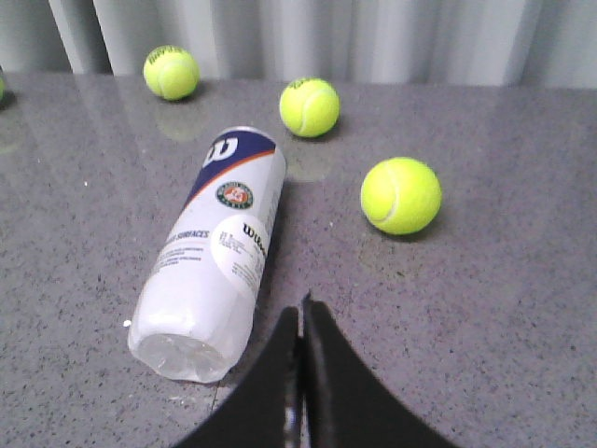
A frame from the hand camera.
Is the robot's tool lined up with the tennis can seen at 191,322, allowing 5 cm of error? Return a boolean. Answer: false
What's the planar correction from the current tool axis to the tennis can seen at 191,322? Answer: left 6.3 cm, down 7.9 cm
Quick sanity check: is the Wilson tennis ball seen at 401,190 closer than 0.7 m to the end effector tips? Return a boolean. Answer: true
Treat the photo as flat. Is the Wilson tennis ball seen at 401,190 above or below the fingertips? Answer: above
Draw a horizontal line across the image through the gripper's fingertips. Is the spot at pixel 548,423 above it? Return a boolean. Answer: false
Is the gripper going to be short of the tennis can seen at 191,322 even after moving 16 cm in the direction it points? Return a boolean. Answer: false
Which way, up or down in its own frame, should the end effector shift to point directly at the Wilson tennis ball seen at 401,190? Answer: down
